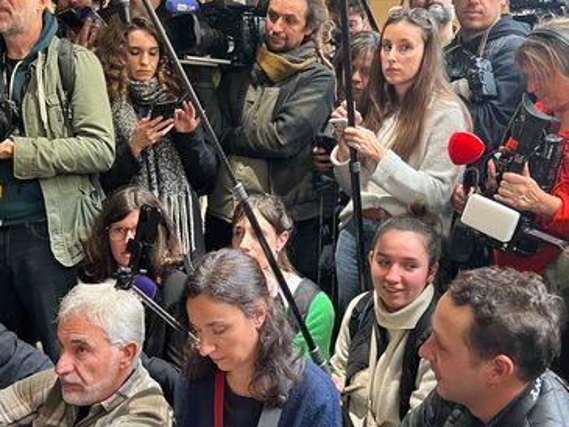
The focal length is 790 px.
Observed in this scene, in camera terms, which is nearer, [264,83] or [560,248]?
[560,248]

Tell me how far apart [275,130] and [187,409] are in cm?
94

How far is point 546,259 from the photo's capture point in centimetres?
186

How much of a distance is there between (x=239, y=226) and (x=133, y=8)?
80cm

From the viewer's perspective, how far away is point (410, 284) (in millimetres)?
1799

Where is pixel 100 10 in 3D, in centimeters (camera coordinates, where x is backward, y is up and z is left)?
(-273, 72, 65)

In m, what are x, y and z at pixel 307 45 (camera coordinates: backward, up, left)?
(-2.35, 0.50, -0.07)

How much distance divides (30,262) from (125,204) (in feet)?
0.93

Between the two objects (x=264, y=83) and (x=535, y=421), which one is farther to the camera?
(x=264, y=83)

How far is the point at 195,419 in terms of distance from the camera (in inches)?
61.8

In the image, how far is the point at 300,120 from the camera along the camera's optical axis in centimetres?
227

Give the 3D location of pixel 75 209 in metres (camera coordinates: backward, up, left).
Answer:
(-2.06, 0.01, 0.55)

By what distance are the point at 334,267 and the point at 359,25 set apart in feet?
3.92

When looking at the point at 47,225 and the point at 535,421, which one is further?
the point at 47,225

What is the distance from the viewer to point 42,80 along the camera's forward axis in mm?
2028

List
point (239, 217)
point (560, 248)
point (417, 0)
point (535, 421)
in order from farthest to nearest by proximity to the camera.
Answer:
point (417, 0)
point (239, 217)
point (560, 248)
point (535, 421)

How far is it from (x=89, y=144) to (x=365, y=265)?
786 mm

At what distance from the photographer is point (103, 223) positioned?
2036mm

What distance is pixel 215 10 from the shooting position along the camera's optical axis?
7.95 ft

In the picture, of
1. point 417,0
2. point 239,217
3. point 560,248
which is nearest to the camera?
point 560,248

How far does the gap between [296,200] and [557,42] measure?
877 mm

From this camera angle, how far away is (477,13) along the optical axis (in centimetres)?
232

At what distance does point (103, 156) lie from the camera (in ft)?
6.70
